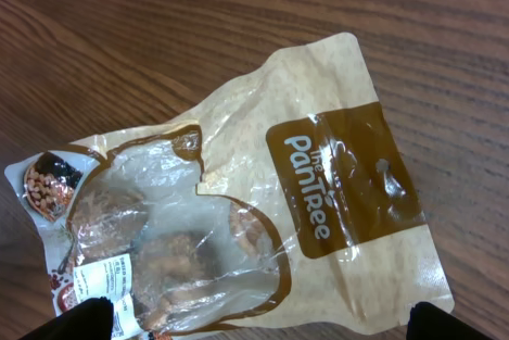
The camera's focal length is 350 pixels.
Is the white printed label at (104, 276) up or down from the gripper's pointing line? Go down.
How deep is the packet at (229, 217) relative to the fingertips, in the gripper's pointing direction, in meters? Looks like 0.097 m.
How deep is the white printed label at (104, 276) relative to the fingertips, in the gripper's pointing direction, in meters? Looks like 0.093 m.
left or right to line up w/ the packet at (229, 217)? For the packet at (229, 217), it's left.
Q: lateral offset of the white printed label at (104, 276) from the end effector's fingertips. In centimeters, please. Roughly 9.2 cm to the left.
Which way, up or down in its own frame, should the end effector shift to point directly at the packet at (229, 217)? Move down.
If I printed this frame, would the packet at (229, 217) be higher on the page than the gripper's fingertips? Yes.
